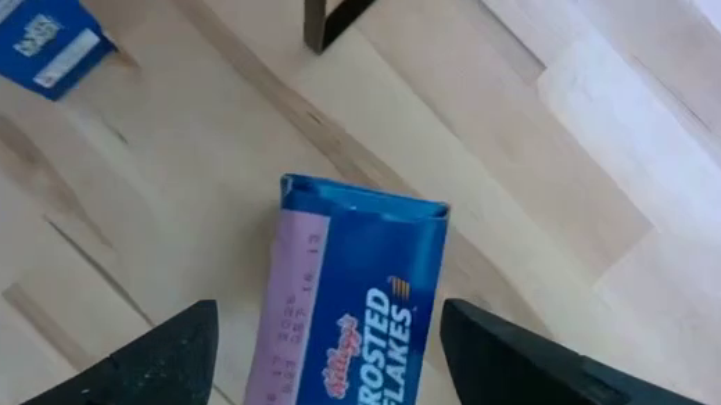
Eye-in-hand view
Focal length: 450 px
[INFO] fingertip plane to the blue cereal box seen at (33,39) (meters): 0.094
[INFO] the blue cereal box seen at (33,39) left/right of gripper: left
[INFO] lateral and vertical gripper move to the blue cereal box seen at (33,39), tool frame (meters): left 0.113 and up 0.069
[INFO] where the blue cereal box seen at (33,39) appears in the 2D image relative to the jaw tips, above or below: above
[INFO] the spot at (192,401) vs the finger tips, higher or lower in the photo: lower
